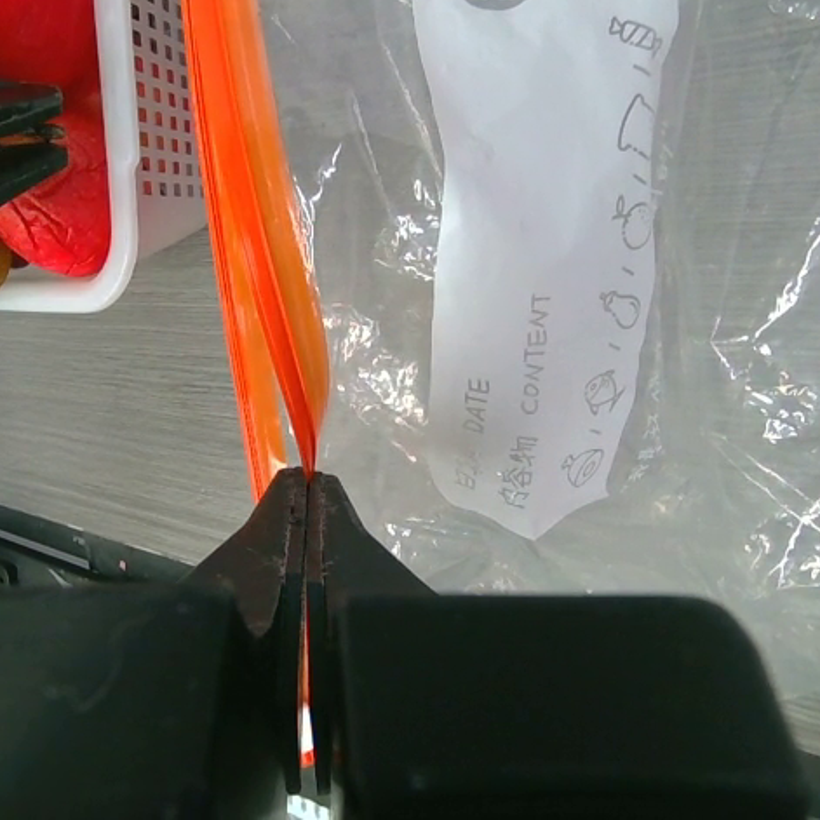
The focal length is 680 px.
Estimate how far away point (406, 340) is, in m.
0.342
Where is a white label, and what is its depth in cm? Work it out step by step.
Location: (542, 72)
Endpoints: (437, 261), (653, 261)
Apparent size = 653 - 437 = 216 px
Actual size ~ 9.1 cm
Depth = focal length * actual size / apparent size = 680 * 9.1 / 216 = 28.6 cm
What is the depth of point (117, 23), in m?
0.261
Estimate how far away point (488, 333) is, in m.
0.318
